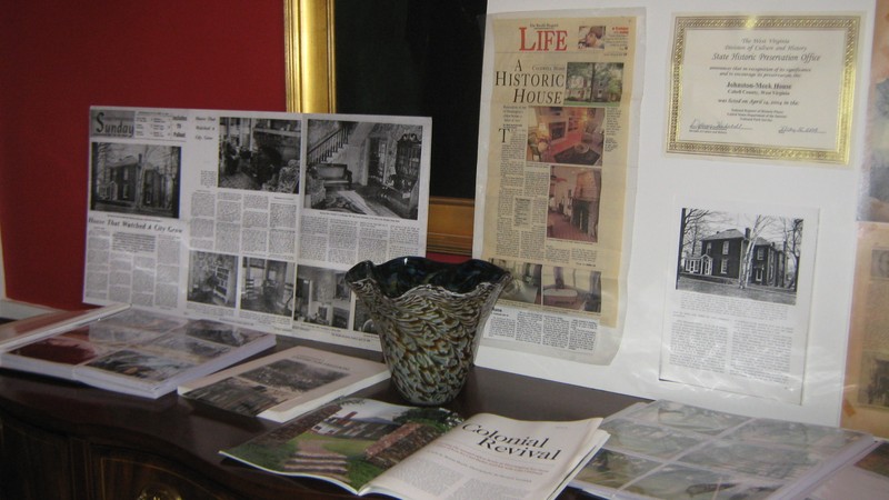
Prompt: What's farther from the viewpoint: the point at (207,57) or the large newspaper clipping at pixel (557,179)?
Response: point at (207,57)

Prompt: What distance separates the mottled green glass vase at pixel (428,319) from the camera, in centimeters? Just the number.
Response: 169.0

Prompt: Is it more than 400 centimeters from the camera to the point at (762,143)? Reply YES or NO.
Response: NO.

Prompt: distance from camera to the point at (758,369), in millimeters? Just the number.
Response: 1717

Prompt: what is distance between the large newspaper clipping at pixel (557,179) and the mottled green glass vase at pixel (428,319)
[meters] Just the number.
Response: 0.316

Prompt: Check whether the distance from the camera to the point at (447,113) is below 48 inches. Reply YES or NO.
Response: NO.

